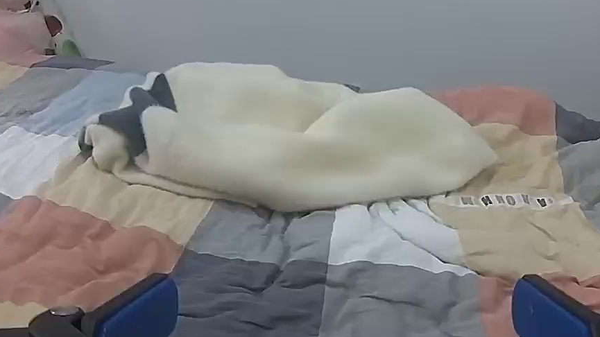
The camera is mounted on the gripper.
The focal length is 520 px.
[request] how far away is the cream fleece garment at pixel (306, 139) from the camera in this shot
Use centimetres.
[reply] 62.0 cm.
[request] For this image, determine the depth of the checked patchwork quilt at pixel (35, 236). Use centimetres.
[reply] 47.2 cm.
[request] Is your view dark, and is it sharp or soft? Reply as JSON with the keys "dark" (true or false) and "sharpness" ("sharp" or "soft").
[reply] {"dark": false, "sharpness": "soft"}
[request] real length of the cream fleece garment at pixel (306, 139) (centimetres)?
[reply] 50.9 cm.
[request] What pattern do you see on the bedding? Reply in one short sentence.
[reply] The bedding has a patchwork of coloured blocks in pink, beige, white and grey.
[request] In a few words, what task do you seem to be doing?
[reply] Probably handling or folding soft fabric
